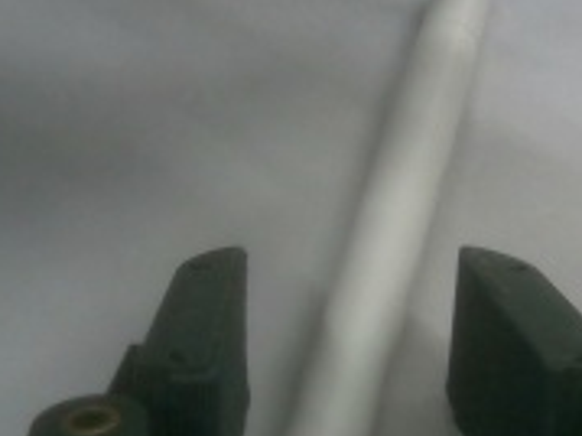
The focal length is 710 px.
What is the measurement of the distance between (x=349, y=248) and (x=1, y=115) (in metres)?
0.082

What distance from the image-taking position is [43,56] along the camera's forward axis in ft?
0.520

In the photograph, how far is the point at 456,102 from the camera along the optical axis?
0.136 m

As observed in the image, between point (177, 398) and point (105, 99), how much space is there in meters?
0.098

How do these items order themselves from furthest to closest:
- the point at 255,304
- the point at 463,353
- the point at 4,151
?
the point at 4,151, the point at 255,304, the point at 463,353

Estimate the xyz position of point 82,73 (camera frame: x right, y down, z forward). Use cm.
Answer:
(-4.5, -3.1, 15.5)

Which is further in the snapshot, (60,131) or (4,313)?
(60,131)

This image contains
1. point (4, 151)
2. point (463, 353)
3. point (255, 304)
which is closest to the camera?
point (463, 353)

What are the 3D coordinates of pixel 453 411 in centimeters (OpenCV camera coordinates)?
(2.5, 3.0, 10.8)

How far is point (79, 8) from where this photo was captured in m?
0.167

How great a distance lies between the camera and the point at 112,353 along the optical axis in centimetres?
11.8

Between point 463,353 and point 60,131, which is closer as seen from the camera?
point 463,353

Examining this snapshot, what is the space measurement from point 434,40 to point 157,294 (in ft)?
0.241

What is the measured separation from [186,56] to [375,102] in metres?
0.043

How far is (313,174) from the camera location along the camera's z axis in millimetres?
137

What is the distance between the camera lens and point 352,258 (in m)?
0.114

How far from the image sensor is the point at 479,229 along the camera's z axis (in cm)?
12.8

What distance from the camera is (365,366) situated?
102mm

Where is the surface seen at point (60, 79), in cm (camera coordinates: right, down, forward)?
(-5.0, -3.0, 15.4)

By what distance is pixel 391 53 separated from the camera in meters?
0.154

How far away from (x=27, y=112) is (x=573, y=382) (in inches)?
4.83

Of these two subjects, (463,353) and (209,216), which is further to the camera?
(209,216)

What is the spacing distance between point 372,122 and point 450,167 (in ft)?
0.061
